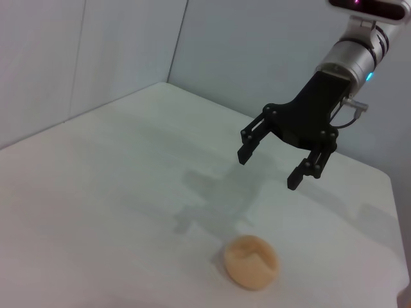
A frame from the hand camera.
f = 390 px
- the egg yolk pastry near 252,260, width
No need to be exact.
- approx. 3 in
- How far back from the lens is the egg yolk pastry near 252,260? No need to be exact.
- approx. 19 in
